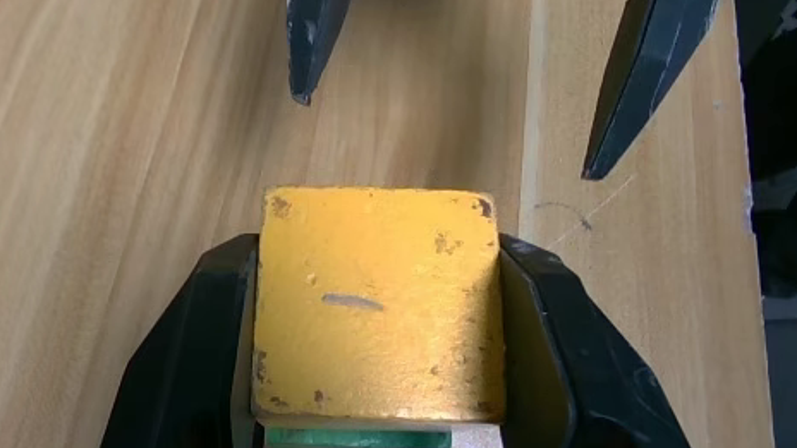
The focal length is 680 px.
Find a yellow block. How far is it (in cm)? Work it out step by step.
Pixel: (380, 326)
Edge pixels: (378, 189), (378, 424)
Apparent size = 424 - 189 = 235 px
True size ≈ 3.7 cm
Depth = focal length · true size / apparent size = 680 · 3.7 / 235 = 10.7 cm
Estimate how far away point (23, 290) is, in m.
0.228
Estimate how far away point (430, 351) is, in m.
0.100
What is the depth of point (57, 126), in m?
0.253
